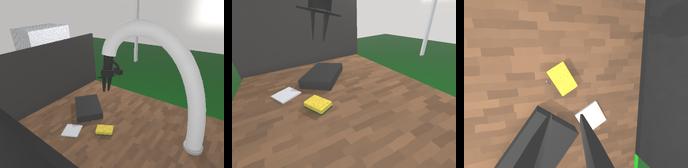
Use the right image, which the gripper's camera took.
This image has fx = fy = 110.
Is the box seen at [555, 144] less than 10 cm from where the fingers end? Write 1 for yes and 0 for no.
0
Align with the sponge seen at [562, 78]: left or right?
Left.
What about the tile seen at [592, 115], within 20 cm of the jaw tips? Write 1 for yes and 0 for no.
0
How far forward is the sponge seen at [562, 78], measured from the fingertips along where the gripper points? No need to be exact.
22 cm.
